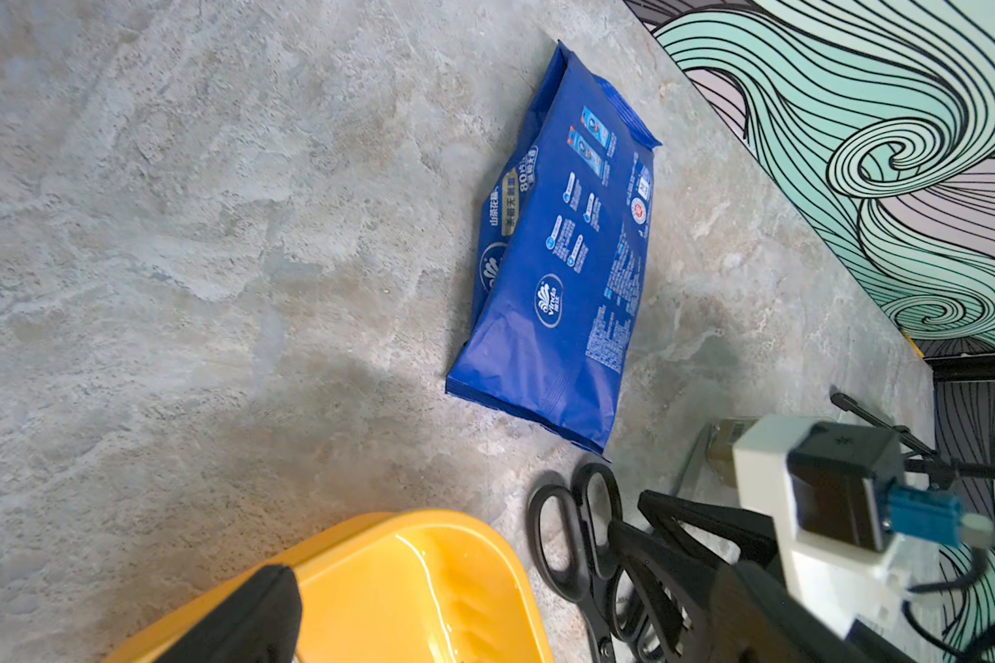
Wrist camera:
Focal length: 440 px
- Need the blue wipes pack's length.
- The real-world length of the blue wipes pack comes to approximately 0.21 m.
- Next: the yellow plastic tray or the blue wipes pack, which is closer to the camera?
- Checking the yellow plastic tray against the blue wipes pack, the one with less depth is the yellow plastic tray.
